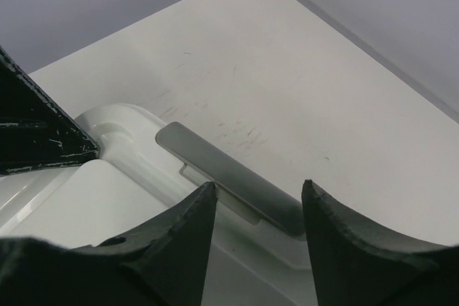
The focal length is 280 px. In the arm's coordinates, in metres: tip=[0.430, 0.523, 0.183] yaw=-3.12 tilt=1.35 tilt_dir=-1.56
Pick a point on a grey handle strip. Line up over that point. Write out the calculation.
Grey handle strip: at (253, 190)
Where the gripper would land: (252, 186)
Gap right in the image ~ 0.000 m
Gap up in the image ~ -0.002 m
Image right, in the arm's axes = (cos(yaw), sin(yaw)) = (cos(-3.12), sin(-3.12)) = (-1.000, -0.022)
Image up, in the arm's axes = (-sin(yaw), cos(yaw)) = (0.022, -1.000)
Move = gap right * image right + gap up * image up = 0.000 * (-1.000, -0.022) + (-0.002) * (0.022, -1.000) = (0.000, 0.002) m
Goal = tip + move = (0.430, 0.523) + (0.000, 0.002) = (0.430, 0.525) m
Distance to move = sqrt(0.000**2 + 0.002**2) = 0.002 m
Already lined up (within 0.02 m)? 0.002 < 0.02, so yes
